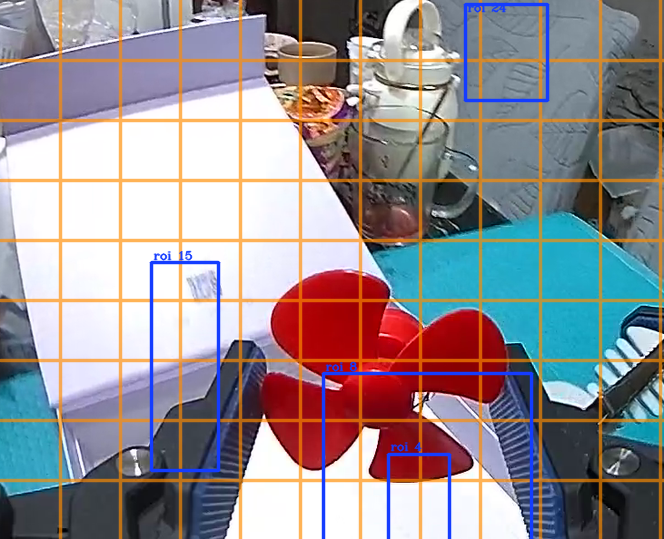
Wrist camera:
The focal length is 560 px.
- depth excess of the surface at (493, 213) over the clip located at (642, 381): 43 centimetres.
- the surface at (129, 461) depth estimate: 8 centimetres.
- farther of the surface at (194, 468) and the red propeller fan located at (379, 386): The red propeller fan located at (379, 386).
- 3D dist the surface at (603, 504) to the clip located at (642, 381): 8 centimetres.
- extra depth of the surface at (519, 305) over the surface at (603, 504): 35 centimetres.
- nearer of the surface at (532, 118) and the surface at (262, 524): The surface at (262, 524).
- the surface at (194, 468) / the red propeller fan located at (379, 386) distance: 4 centimetres.
